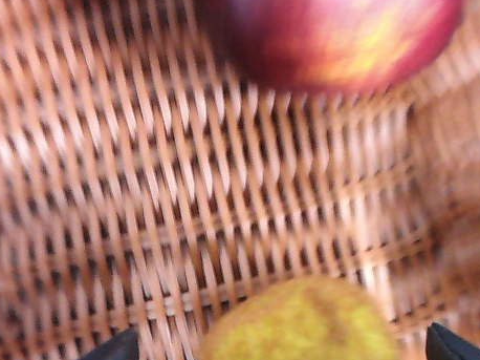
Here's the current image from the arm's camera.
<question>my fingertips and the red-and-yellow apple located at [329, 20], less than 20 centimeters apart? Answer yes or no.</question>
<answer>Yes.</answer>
